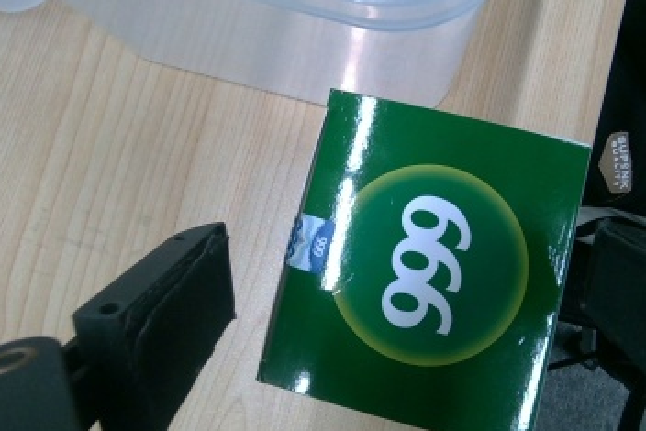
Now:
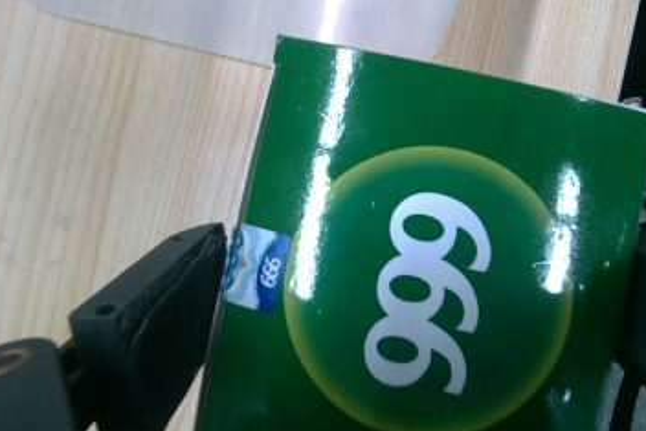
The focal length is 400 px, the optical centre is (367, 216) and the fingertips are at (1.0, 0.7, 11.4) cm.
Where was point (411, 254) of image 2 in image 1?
[416, 237]
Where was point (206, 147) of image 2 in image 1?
[259, 164]
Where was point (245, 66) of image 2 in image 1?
[292, 102]
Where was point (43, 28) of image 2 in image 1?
[140, 71]
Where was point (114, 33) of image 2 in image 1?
[193, 75]
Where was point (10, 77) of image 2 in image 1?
[113, 108]
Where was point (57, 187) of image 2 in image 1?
[142, 193]
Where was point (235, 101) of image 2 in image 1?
[284, 129]
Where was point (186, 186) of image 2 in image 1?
[242, 194]
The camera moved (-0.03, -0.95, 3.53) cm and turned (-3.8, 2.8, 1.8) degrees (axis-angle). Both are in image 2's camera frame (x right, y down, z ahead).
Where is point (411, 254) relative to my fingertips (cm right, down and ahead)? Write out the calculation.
In image 1: (416, 237)
Lens distortion: small
Corrected for the turn = (416, 237) rotated by (3.8, -2.8, -1.8) degrees = (396, 209)
Shift in y = 209 - 254 = -45 px
Pixels from centre = 209 - 216 = -7 px
Depth = (focal length * move down - pixels from centre * move ahead) / shift = (400 * (-0.95) - (-7) * 3.53) / (-45) = (-380 - (-24.71)) / (-45) = -355.29 / (-45) = 7.9 cm
Right of the camera = (x - centre x) * depth / focal length = (411 - 367) * 7.9 / 400 = 0.9 cm
Down from the camera = (y - centre y) * depth / focal length = (254 - 216) * 7.9 / 400 = 0.8 cm
Offset = (right, down, depth) - fingertips = (0.9, 0.8, 7.9) - (1.0, 0.7, 11.4) = (-0.1, 0.1, -3.5) cm
Is that point where the fingertips would close? maybe
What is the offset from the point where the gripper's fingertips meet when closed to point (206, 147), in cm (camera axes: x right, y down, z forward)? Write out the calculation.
In image 1: (259, 164)
Lens distortion: small
Corrected for the turn = (259, 164) rotated by (3.8, -2.8, -1.8) degrees = (234, 140)
Shift in x = 234 - 206 = 28 px
Pixels from centre = 234 - 367 = -133 px
Depth = (focal length * move right - pixels from centre * move ahead) / shift = (400 * (-0.03) - (-133) * 3.53) / 28 = (-12 - (-469.49)) / 28 = 457.49 / 28 = 16.3 cm
Right of the camera = (x - centre x) * depth / focal length = (206 - 367) * 16.3 / 400 = -6.6 cm
Down from the camera = (y - centre y) * depth / focal length = (147 - 216) * 16.3 / 400 = -2.8 cm
Offset = (right, down, depth) - fingertips = (-6.6, -2.8, 16.3) - (1.0, 0.7, 11.4) = (-7.6, -3.5, 4.9) cm
Is that point where the fingertips would close? no
